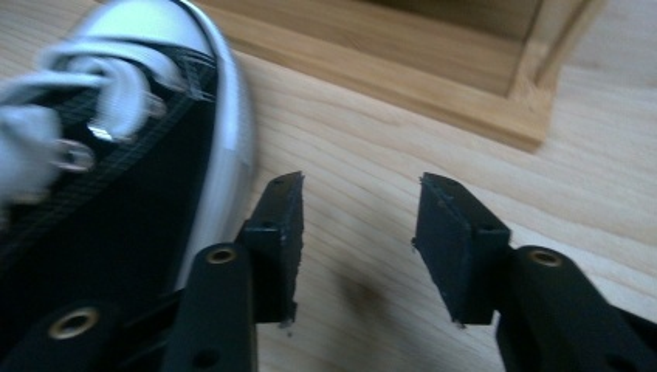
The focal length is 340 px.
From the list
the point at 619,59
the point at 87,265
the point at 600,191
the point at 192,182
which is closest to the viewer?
the point at 87,265

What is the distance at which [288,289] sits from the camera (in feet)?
0.253

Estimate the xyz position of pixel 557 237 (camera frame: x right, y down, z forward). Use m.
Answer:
(0.096, 0.022, 0.140)

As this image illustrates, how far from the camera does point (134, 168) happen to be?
0.351 feet

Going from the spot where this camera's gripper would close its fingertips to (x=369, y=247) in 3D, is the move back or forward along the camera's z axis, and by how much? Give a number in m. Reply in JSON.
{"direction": "forward", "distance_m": 0.026}

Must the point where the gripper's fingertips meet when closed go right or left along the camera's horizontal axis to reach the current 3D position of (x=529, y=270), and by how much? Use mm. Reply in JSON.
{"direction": "right", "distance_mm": 29}

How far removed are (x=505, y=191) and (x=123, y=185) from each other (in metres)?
0.152

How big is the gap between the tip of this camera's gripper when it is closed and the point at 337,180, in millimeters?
45

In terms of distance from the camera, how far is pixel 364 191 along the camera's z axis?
153 millimetres

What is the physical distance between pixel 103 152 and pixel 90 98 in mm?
21

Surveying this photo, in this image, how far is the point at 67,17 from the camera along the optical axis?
9.06 inches

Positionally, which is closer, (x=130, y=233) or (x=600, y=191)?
(x=130, y=233)

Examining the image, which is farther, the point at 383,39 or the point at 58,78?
the point at 383,39

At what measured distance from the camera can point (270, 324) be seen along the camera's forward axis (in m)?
0.123

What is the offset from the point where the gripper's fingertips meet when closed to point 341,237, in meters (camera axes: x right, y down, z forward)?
(-0.003, 0.015, 0.028)

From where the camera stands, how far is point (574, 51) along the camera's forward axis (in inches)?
7.98

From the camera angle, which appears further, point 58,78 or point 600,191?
point 600,191

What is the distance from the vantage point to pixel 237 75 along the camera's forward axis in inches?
6.05

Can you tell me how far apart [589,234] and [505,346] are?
0.339 feet

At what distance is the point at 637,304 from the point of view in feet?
0.410

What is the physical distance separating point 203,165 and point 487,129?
13.2 cm

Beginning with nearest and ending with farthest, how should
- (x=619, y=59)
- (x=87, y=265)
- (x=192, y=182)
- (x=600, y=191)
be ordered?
(x=87, y=265)
(x=192, y=182)
(x=600, y=191)
(x=619, y=59)

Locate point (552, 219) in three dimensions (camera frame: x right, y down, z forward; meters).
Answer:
(0.097, 0.015, 0.144)

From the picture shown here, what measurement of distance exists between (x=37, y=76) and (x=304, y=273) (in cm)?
11.3

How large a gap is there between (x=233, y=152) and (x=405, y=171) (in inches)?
3.08

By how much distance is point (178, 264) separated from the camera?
10.2 centimetres

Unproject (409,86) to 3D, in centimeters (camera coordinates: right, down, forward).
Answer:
(4.3, -5.2, 17.5)
